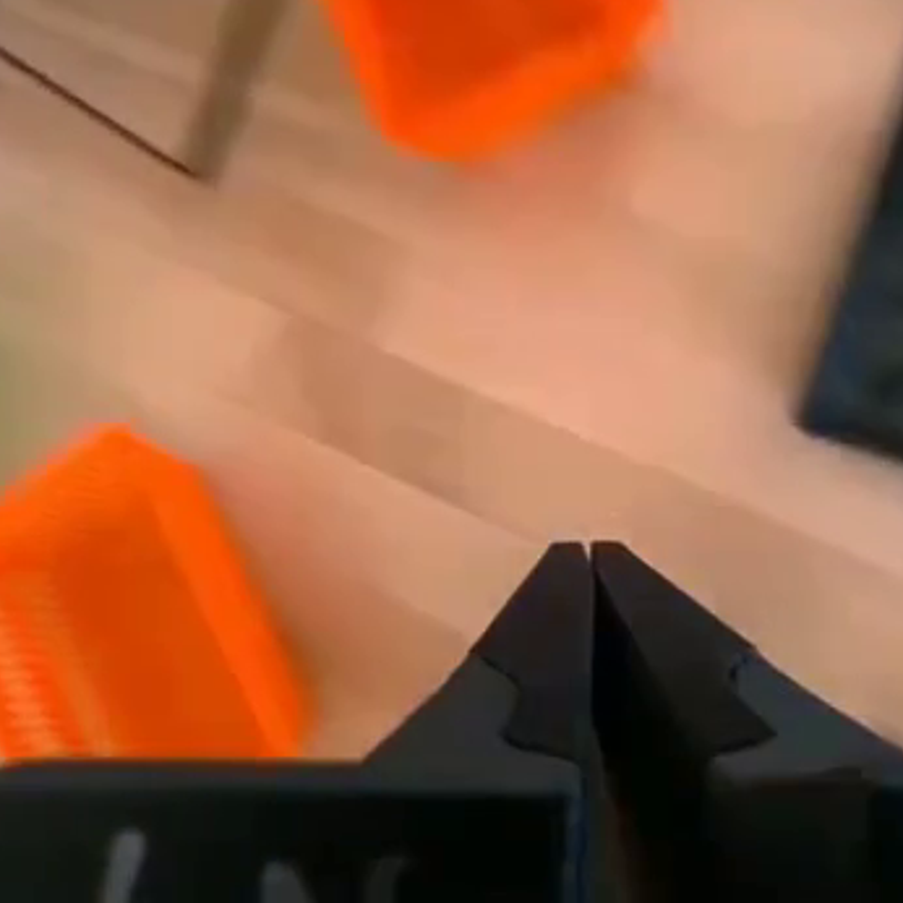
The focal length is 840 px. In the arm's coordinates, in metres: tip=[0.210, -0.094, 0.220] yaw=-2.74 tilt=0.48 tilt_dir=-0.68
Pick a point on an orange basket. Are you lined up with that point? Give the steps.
Orange basket: at (118, 604)
Where the gripper would land: (672, 509)
Offset right in the picture ≈ -0.249 m
Offset up in the picture ≈ -0.045 m
Picture right, in the arm's axes = (cos(yaw), sin(yaw)) = (cos(-2.74), sin(-2.74)) = (-0.920, -0.391)
Picture up, in the arm's axes = (-sin(yaw), cos(yaw)) = (0.391, -0.920)
Move = offset right * picture right + offset up * picture up = -0.249 * (-0.920, -0.391) + (-0.045) * (0.391, -0.920) = (0.211, 0.139) m
New position = tip + move = (0.210, -0.094) + (0.211, 0.139) = (0.421, 0.045) m
Distance to move = sqrt(0.211^2 + 0.139^2) = 0.253 m
Lined up (within 0.02 m)? 0.253 >= 0.02, so no
